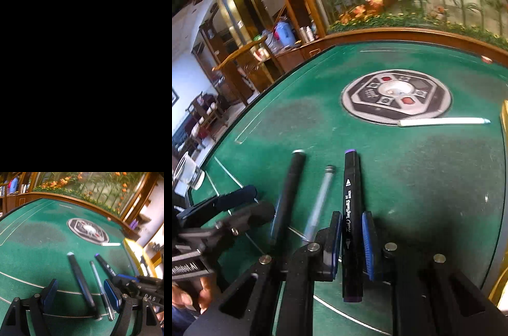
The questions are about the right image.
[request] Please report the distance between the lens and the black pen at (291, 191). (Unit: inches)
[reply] 6.9 in, roughly.
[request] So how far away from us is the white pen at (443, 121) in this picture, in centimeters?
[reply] Maybe 17.3 cm.
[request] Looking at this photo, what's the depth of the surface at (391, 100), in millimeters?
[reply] Roughly 224 mm.
